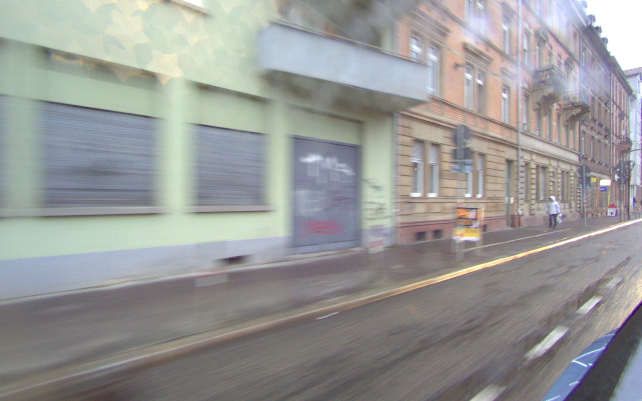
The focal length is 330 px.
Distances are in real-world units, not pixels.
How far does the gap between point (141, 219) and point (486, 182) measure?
14.0 m

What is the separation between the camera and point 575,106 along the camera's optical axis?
22.4m

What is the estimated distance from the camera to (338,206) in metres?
9.05

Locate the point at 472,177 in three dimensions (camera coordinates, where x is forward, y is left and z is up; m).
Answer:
(13.77, -6.48, 0.78)

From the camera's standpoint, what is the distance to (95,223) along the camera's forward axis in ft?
17.4

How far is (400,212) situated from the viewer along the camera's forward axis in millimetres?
10537

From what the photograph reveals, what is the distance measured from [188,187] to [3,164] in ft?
8.42

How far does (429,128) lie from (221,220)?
8.18 m

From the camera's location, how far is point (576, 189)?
79.9 feet

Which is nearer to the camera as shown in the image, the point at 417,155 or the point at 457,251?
the point at 457,251

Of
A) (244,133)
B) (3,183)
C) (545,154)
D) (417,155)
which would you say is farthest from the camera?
(545,154)

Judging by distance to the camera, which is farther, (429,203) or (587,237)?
(587,237)

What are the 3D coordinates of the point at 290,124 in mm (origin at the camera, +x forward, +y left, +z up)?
(7949, 625, 1654)

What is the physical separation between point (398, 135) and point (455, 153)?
5.91 ft

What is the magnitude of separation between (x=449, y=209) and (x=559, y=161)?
573 inches

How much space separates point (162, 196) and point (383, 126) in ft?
21.3

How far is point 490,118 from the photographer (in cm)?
1485

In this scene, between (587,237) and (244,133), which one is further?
(587,237)

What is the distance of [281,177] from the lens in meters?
7.62

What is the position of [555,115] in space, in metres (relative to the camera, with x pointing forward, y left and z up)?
(21.12, -15.21, 4.97)

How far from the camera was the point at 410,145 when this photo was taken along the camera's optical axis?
1082 cm

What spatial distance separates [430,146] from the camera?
12046 mm

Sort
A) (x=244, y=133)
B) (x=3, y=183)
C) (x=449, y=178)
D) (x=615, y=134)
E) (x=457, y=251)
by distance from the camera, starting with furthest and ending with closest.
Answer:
(x=615, y=134), (x=449, y=178), (x=457, y=251), (x=244, y=133), (x=3, y=183)
